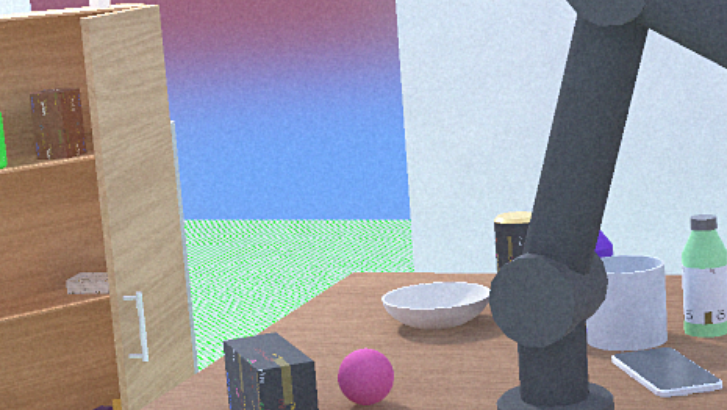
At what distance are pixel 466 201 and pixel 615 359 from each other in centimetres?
79.7

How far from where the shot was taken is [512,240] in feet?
5.868

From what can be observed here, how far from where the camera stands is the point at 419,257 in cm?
246.2

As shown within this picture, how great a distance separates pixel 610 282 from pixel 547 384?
0.306m

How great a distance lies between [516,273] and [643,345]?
0.363m

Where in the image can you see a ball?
(366, 376)

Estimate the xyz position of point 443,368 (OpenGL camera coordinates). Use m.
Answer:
(0.086, -0.177, -1.688)

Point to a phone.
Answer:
[666,373]

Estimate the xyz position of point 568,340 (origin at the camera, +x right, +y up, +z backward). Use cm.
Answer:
(18.5, -12.3, -140.7)

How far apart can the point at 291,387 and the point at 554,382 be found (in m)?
0.253

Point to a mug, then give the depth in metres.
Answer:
(630, 305), 1.688 metres

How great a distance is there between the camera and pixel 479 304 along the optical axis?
1.830 meters

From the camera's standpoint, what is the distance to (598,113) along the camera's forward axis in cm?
134.4

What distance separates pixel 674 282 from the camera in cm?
198.8

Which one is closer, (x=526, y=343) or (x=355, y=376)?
(x=526, y=343)

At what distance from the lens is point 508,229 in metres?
1.787

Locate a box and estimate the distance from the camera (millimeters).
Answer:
[271,387], 1481 millimeters

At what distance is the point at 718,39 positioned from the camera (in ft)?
4.066

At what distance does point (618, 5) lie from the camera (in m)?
1.299
